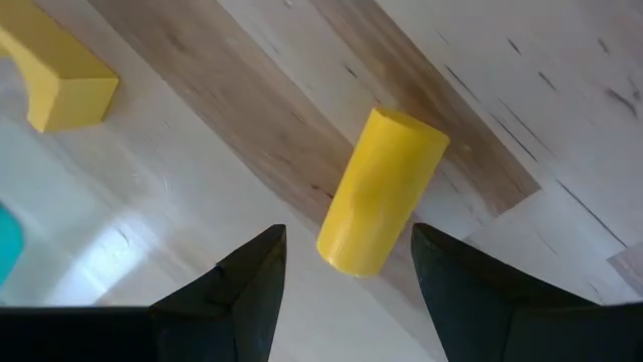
Input: how wide would u say the yellow cylinder at (382, 191) is
(in centimetres)
Output: 2.9cm
Input: How long does the yellow cylinder at (382, 191) measure from end to end in centimetres?
Output: 6.3cm
Input: how far away is the yellow cylinder at (382, 191) from the camera in this shot
(in centimetres)
Output: 11.3cm
